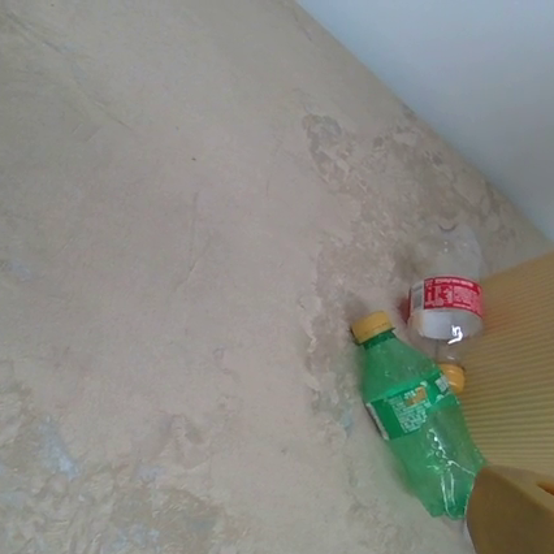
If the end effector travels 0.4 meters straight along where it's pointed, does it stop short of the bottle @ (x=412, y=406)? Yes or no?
no
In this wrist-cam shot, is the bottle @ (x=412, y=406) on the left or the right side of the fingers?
right
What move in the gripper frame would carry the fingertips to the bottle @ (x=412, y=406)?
0.149 meters to the right, 0.155 meters down and 0.234 meters forward
